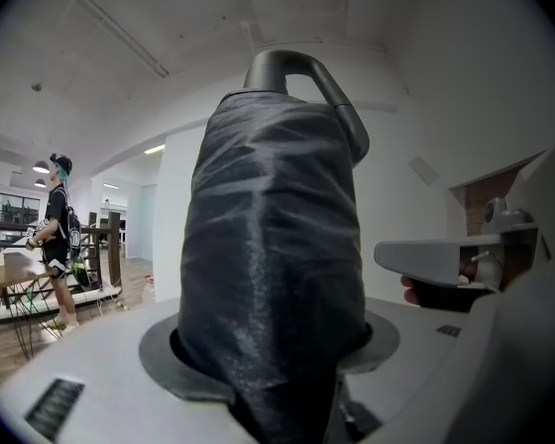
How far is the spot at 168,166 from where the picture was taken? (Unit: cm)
132.9

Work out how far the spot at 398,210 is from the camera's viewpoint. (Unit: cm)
88.0

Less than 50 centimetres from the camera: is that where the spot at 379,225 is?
no

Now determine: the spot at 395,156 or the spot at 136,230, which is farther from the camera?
spot at 136,230

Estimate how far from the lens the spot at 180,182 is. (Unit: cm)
127.5

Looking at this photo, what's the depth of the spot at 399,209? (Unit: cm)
88.0

